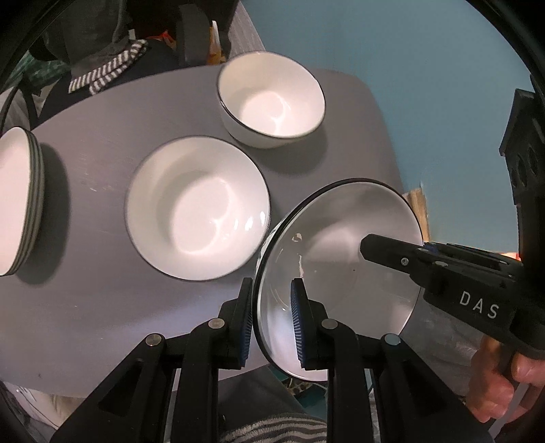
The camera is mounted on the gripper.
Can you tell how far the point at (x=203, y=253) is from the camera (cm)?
18.4
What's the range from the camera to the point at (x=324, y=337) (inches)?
2.8
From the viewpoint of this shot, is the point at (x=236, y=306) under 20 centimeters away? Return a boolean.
true
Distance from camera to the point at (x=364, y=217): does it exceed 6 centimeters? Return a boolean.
true
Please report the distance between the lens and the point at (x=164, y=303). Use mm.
178
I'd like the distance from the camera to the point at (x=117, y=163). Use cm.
16.0
